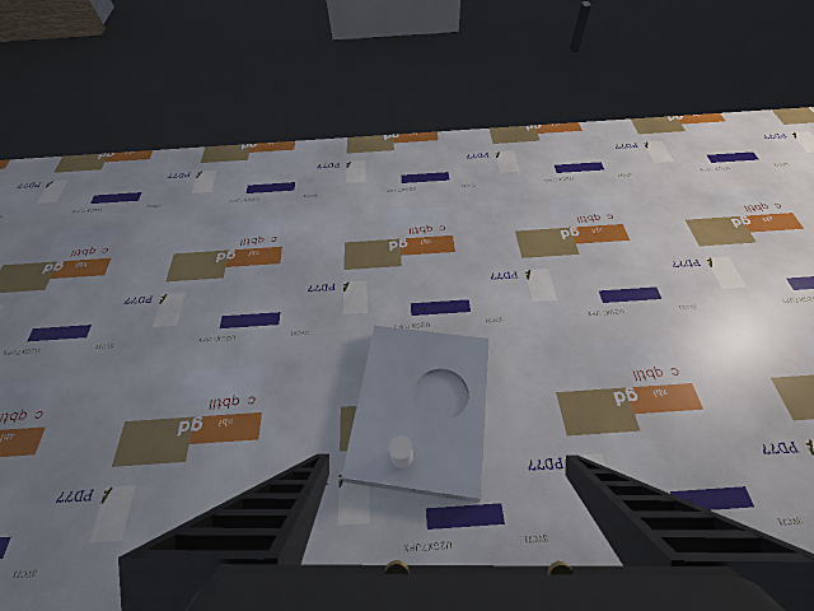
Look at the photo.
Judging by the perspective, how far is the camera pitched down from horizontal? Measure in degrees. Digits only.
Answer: 57
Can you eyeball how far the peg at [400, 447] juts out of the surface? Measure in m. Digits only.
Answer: 0.021
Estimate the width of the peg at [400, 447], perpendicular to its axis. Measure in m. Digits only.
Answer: 0.014
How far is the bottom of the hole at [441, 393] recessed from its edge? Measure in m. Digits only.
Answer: 0.005
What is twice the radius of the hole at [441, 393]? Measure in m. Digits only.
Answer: 0.037
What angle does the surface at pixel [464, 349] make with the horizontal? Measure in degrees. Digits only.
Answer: 0
